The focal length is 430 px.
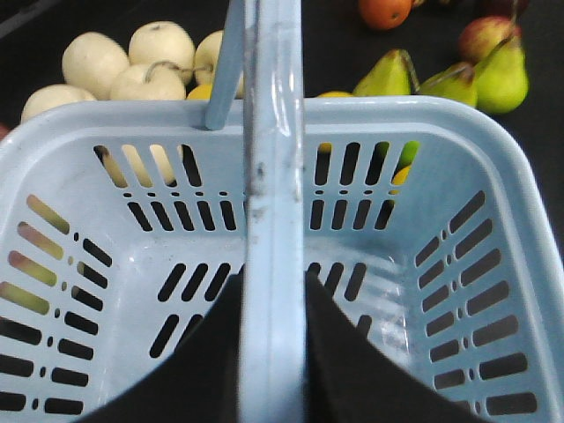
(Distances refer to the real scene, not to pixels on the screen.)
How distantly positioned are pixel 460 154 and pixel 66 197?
234 millimetres

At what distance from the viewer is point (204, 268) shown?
352 mm

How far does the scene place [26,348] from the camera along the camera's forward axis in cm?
23.9

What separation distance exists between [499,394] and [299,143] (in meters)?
0.19

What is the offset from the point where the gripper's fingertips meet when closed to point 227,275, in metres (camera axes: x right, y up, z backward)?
(-0.034, -0.036, -0.229)

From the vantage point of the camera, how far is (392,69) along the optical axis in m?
0.50

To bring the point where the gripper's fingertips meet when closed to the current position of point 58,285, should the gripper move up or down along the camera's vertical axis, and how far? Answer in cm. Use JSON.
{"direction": "down", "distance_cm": 2.7}

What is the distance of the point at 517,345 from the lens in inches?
7.77

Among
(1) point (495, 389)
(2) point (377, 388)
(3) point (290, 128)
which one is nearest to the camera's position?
(2) point (377, 388)

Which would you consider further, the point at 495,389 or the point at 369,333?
the point at 369,333

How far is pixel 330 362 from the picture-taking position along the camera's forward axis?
0.245ft

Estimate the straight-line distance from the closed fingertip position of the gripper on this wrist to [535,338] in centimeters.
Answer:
13.3

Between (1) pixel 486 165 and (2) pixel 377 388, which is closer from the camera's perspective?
(2) pixel 377 388

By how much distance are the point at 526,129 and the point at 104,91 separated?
0.52 metres

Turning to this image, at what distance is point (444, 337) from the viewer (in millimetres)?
270

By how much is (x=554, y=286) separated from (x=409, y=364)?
0.14 m

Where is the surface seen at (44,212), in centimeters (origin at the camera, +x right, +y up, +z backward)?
(-13.3, -1.1, -26.1)

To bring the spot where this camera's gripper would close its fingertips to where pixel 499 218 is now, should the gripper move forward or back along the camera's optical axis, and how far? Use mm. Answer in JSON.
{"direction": "forward", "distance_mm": 95}

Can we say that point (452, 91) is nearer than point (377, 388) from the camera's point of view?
No

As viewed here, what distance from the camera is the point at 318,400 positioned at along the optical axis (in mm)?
72

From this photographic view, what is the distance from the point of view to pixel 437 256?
0.921ft

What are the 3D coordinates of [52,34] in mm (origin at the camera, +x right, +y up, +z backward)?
(-290, 212, -588)

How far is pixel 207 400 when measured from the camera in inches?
2.47

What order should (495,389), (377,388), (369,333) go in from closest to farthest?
(377,388)
(495,389)
(369,333)

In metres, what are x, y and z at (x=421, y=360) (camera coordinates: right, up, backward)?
(0.103, -0.113, -0.296)

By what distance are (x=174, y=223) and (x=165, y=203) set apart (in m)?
0.03

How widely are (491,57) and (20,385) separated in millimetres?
567
